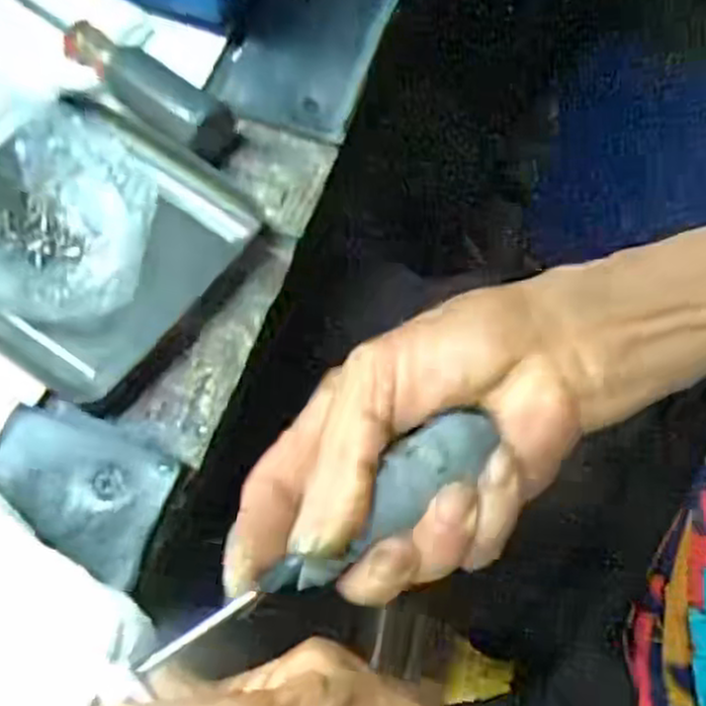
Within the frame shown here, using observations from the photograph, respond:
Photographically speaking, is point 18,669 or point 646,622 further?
point 646,622

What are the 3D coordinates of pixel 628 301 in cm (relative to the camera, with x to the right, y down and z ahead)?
(8.8, -1.6, 24.7)

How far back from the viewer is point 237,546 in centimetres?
23.1

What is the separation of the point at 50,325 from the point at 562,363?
0.17m

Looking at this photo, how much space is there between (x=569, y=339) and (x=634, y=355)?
0.02m

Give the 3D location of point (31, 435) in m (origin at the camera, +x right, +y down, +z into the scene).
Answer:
(-0.100, 0.026, 0.248)

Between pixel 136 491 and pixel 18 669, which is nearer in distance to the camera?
pixel 18 669

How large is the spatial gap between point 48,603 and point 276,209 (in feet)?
0.53

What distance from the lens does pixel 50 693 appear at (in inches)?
8.25

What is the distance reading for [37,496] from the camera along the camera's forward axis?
23.8 centimetres

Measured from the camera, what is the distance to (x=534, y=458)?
0.23 metres

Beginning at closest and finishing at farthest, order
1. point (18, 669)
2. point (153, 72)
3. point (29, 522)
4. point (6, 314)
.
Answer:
point (18, 669)
point (29, 522)
point (6, 314)
point (153, 72)

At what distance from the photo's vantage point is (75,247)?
28.8cm

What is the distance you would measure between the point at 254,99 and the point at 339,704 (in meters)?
0.23

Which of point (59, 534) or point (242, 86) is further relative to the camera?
point (242, 86)

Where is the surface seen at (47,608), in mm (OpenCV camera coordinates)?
(-84, 70, 216)

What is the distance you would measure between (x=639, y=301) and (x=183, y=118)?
17.8 cm

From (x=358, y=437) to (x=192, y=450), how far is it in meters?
0.07

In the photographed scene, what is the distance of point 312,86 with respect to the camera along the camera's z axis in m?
0.33

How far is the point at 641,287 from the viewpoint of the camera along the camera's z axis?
0.816 ft

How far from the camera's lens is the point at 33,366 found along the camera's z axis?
26.5 cm

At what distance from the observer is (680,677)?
275 mm

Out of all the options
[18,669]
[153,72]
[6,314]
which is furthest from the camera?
[153,72]
